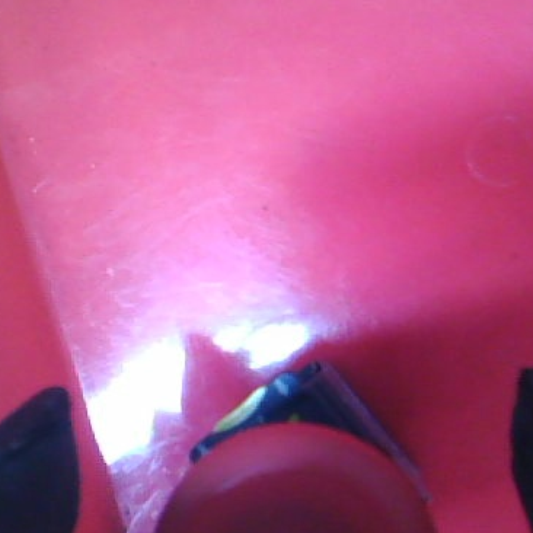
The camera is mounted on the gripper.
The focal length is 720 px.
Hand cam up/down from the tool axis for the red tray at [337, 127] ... Up.
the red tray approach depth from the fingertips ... 7.1 cm.
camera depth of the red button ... 8.5 cm.
